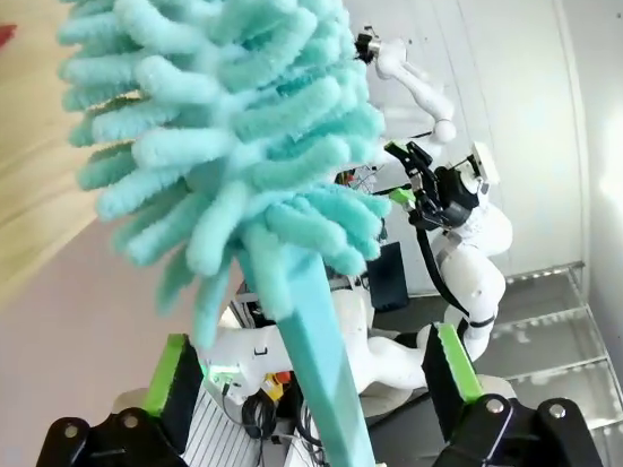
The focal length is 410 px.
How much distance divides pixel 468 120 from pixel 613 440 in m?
2.74

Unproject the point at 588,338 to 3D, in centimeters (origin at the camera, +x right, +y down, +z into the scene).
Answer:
(234.4, 88.7, 284.7)

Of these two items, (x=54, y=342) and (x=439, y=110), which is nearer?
(x=54, y=342)

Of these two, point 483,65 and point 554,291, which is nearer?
point 483,65

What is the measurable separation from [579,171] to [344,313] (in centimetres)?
322.6

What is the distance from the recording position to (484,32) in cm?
271.8

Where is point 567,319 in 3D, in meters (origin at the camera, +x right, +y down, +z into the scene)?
(2.280, 0.764, 3.124)

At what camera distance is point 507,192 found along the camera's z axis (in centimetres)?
337.2

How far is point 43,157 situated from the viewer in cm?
34.0

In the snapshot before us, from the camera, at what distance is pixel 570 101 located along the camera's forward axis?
276.7cm

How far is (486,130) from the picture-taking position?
313.7cm

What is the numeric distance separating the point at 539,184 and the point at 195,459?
3.46 metres

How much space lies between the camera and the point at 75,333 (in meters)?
0.50

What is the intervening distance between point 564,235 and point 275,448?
3.50m

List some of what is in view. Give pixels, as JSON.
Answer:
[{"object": "duster handle", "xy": [319, 388]}]

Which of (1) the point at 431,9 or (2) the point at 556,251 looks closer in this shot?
(1) the point at 431,9

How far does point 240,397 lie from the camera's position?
1.01m

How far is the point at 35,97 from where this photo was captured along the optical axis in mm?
335
